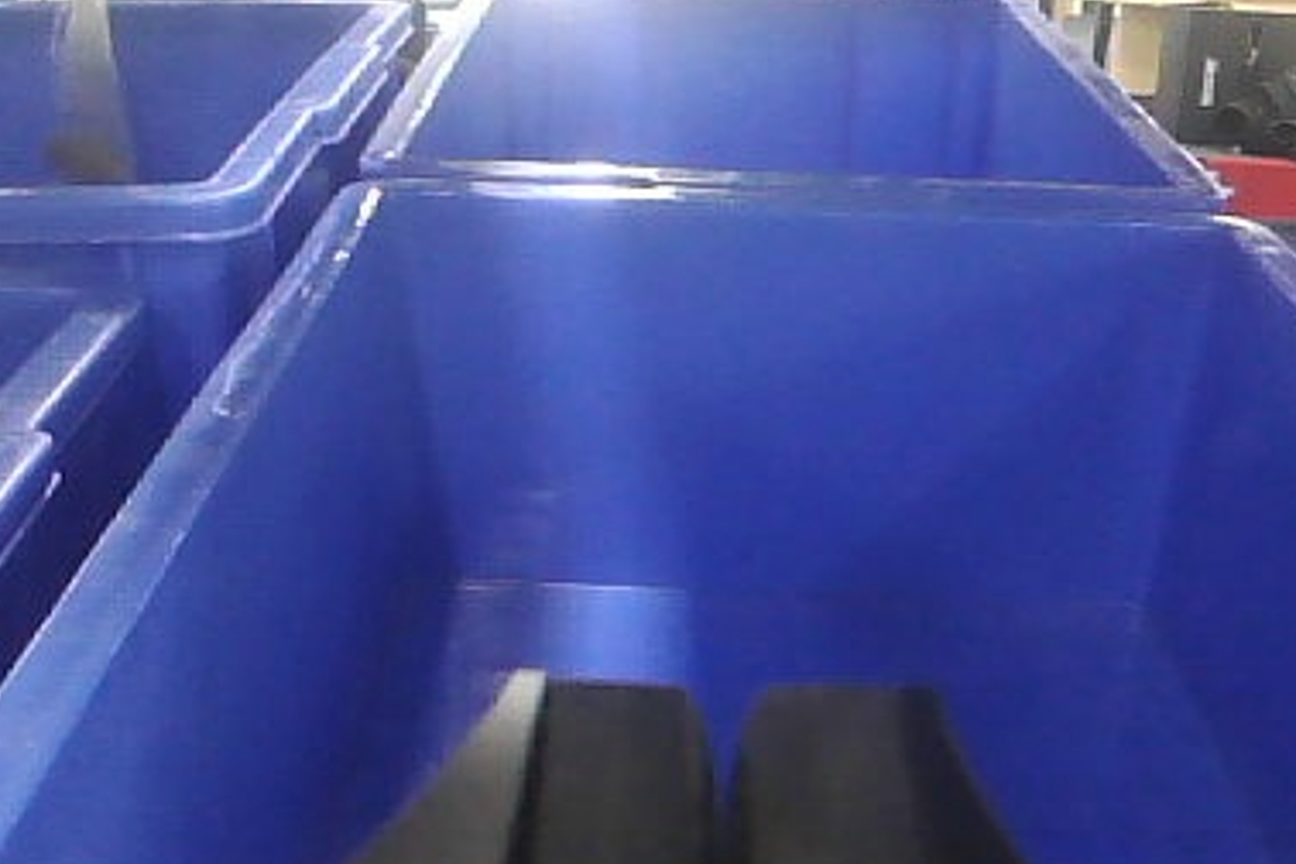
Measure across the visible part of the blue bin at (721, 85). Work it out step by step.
Real size ≈ 33.6 cm
Endpoints: (420, 72), (1132, 104)
Apparent size = sqrt((1132 - 420)^2 + (104 - 72)^2) = 713 px
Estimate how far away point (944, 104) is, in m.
1.05
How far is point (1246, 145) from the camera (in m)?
2.45
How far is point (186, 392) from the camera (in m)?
0.55
